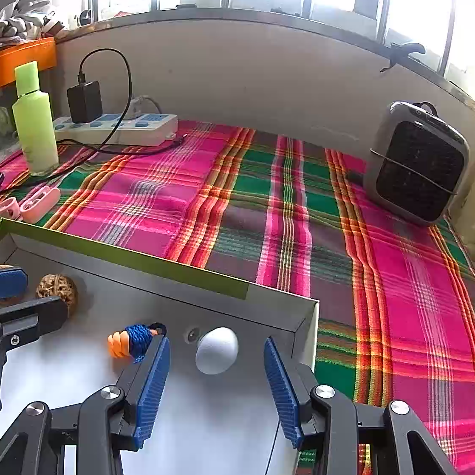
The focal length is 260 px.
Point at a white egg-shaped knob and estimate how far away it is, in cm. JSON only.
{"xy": [217, 350], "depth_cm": 12.0}
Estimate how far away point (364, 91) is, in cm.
31.2
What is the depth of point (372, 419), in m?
0.064
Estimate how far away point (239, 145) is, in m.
0.322
